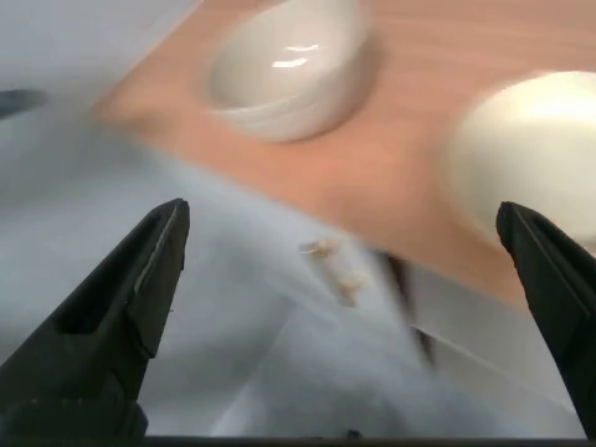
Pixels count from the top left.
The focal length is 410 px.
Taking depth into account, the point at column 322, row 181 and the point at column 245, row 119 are 8.1 centimetres apart.
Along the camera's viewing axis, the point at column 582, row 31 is 32.5 centimetres out.
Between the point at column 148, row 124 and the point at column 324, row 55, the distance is 22.7 centimetres.
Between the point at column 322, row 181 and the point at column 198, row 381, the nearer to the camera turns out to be the point at column 322, row 181.
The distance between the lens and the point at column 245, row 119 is 33.4 centimetres.
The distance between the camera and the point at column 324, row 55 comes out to 41.0 centimetres.
